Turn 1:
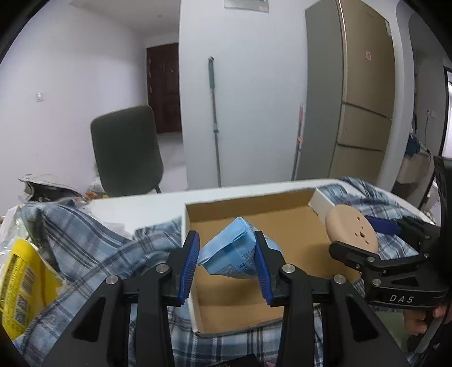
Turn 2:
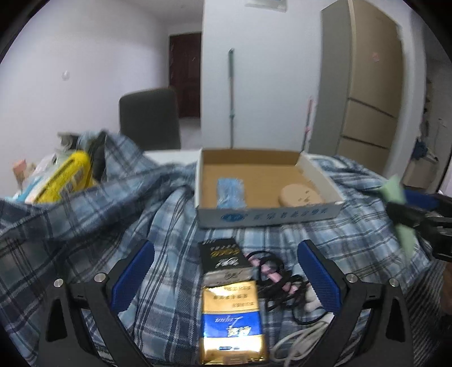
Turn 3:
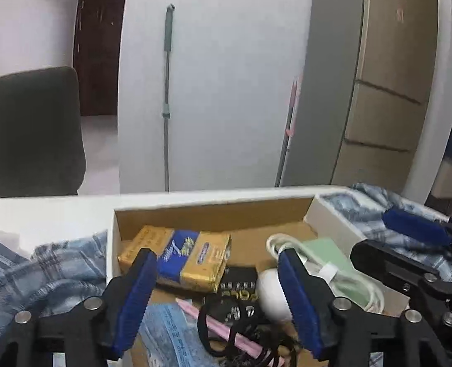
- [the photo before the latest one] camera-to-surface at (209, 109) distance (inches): 50.5
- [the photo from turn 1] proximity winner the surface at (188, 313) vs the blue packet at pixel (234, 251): blue packet at pixel (234, 251)
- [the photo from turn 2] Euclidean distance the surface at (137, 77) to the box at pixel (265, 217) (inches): 117.6
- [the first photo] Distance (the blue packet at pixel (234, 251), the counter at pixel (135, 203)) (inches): 11.7
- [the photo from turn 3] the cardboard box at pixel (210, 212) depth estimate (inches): 10.4
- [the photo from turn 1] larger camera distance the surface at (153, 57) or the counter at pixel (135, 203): surface at (153, 57)
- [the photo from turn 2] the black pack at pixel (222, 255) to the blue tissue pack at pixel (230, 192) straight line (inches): 4.5
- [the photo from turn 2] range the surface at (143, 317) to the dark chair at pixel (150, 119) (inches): 38.5
